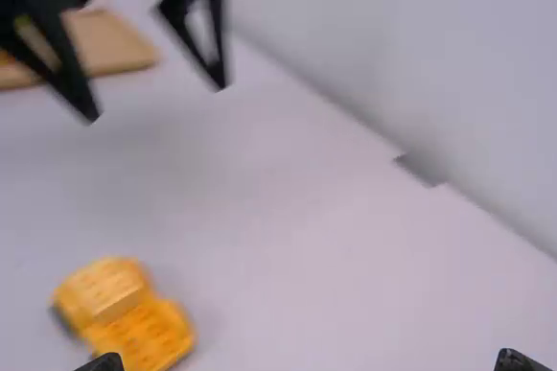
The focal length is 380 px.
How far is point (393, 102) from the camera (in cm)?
53.1
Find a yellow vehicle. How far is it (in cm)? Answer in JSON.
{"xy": [107, 301], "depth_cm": 23.8}
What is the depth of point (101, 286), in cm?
24.4
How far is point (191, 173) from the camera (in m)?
0.395
